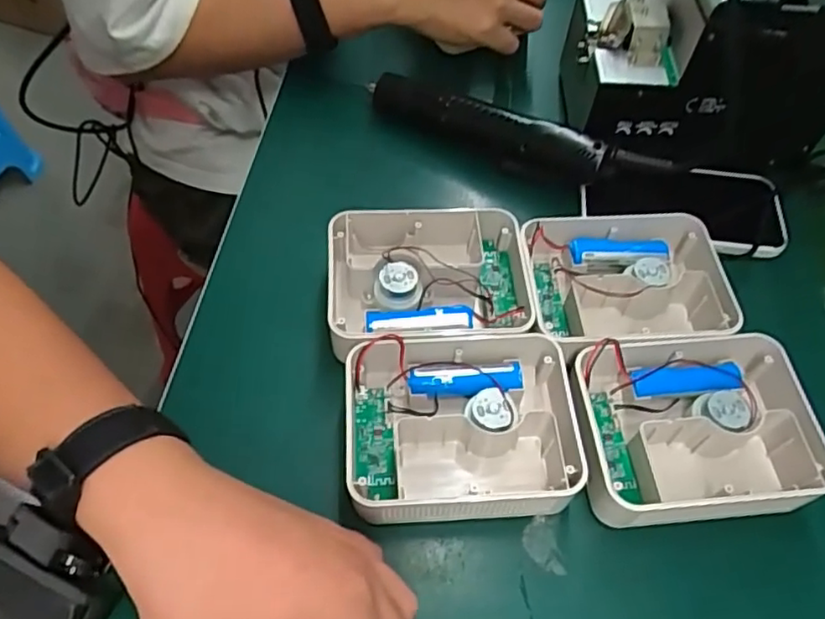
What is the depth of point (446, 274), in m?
0.40
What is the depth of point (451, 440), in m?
0.35
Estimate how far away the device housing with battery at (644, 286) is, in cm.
42.5
